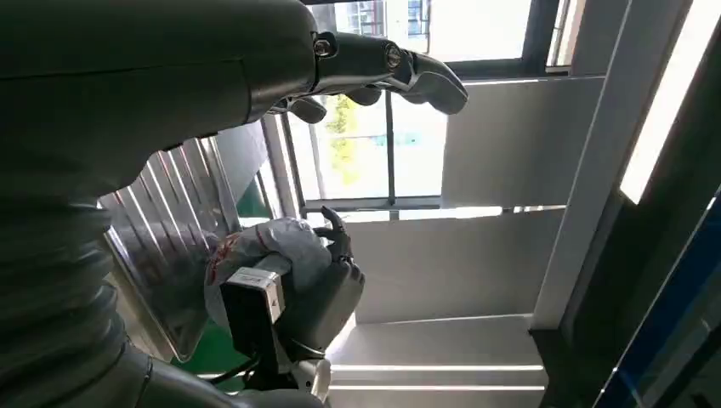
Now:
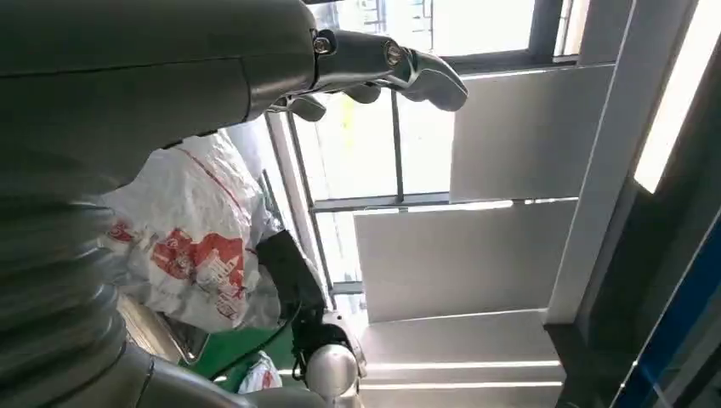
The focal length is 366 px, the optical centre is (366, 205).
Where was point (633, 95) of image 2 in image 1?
[621, 108]
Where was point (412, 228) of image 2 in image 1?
[403, 234]
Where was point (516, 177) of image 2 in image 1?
[505, 183]
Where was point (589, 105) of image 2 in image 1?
[579, 116]
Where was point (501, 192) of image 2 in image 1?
[491, 197]
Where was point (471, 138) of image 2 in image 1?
[463, 144]
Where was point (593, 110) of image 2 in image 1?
[583, 121]
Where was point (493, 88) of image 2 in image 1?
[486, 96]
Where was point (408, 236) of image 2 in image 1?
[398, 239]
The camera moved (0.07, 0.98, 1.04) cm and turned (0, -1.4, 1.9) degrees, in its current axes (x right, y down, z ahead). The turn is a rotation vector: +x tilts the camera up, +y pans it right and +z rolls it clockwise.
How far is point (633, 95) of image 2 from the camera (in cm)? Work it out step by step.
Same point in image 1: (621, 108)
Lens distortion: small
Without the rotation = (621, 108) rotated by (0, 1.4, -1.9) degrees = (631, 98)
Disparity in y = 98 - 95 = 3 px, too small to triangulate
Depth by eye ≈ 184.1 cm
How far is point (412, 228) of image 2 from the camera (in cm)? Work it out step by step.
Same point in image 1: (403, 234)
Lens distortion: small
Without the rotation = (403, 234) rotated by (0, 1.4, -1.9) degrees = (413, 233)
Disparity in y = 233 - 228 = 5 px, too small to triangulate
Depth by eye ≈ 233.3 cm
